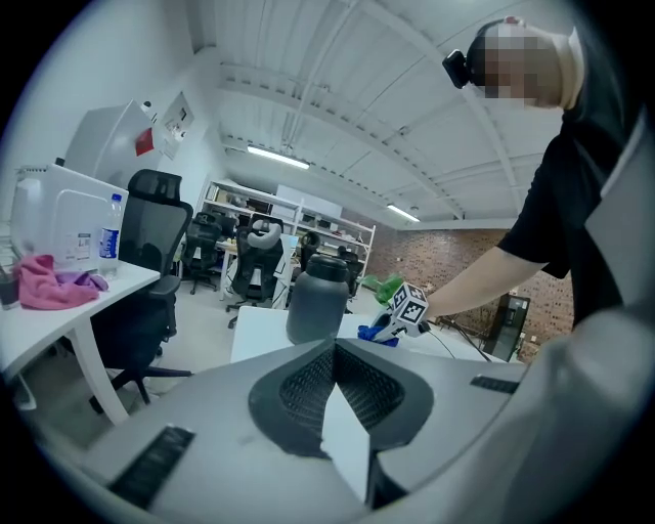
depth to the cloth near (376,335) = 0.41 meters
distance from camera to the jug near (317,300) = 0.33 meters
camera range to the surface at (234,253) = 1.93 meters
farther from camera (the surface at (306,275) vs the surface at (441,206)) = the surface at (441,206)
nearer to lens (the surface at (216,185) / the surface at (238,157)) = the surface at (216,185)
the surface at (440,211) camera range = 3.72 meters
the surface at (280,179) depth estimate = 3.43 meters
